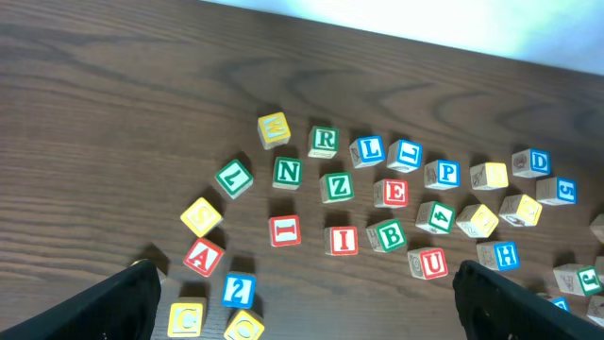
the block near (531,161) or the yellow cube near (200,217) farther away: The block
the red-bordered cube near (204,255) breadth: 1.2 inches
the yellow cube near (200,217) est. width: 1.2 inches
depth of the red-bordered cube near (204,255): 12.0 inches
